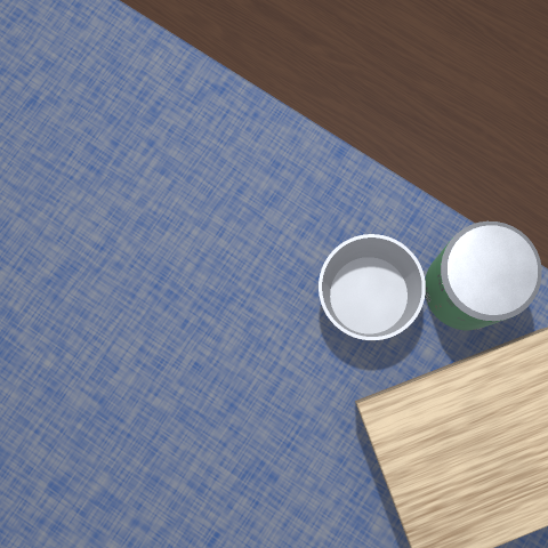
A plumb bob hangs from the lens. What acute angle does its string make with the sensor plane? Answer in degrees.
80 deg.

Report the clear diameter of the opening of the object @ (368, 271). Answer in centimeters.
7.9 cm.

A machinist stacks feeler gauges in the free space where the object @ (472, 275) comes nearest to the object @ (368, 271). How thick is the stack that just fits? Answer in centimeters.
0.6 cm.

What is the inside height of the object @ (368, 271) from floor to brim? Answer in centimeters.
5.9 cm.

